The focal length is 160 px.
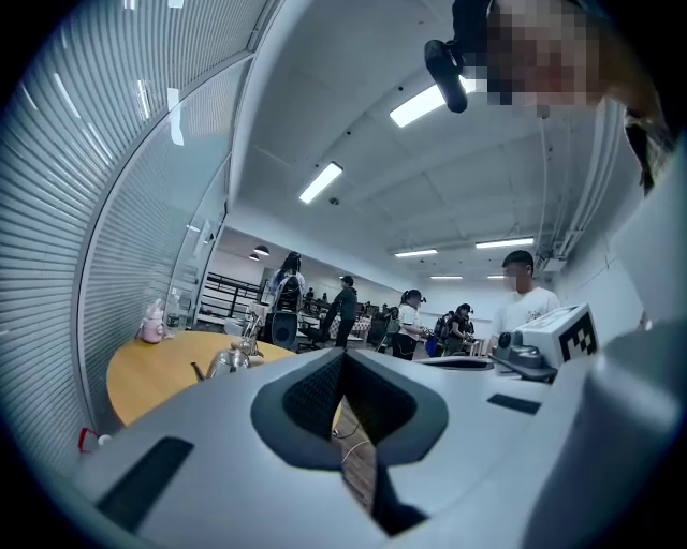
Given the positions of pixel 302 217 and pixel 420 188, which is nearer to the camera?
pixel 420 188

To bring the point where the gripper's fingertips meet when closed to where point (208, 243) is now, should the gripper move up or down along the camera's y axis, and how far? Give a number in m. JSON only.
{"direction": "up", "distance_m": 0.522}

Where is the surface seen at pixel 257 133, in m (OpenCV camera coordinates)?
(-1.280, -2.056, 1.799)

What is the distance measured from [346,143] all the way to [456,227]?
3549mm

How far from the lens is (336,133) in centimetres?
216.1

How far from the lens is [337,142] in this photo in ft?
7.71

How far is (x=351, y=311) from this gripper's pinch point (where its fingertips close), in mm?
2875

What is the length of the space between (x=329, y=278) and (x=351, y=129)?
434.4cm

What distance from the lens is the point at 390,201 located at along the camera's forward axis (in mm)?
3607

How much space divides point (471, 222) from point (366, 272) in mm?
3433

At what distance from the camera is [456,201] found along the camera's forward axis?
9.765 ft

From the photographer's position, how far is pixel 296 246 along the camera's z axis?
3.96 meters

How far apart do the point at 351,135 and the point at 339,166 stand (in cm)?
88.7

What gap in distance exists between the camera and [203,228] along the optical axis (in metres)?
1.55

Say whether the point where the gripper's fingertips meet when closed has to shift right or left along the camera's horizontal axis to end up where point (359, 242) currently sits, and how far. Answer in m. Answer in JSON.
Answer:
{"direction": "right", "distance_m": 0.500}

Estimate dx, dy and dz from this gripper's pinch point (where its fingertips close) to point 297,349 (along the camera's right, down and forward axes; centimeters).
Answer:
(-95.3, 155.9, 300.0)

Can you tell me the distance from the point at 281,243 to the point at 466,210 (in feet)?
14.62

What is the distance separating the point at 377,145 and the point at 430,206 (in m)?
1.95

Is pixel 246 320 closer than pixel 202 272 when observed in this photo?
No

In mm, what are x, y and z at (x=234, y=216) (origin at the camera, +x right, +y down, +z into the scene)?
(-2372, -1214, 3048)

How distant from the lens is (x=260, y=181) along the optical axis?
11.032ft

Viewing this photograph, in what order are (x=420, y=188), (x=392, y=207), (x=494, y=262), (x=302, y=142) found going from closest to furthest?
1. (x=302, y=142)
2. (x=420, y=188)
3. (x=392, y=207)
4. (x=494, y=262)

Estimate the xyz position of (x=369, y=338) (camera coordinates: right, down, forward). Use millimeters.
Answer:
(613, 1559, 3587)

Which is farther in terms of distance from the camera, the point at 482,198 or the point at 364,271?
the point at 364,271

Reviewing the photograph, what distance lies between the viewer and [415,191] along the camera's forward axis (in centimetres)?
309.7

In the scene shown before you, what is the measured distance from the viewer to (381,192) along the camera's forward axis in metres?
3.40

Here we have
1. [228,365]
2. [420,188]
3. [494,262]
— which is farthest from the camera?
[494,262]
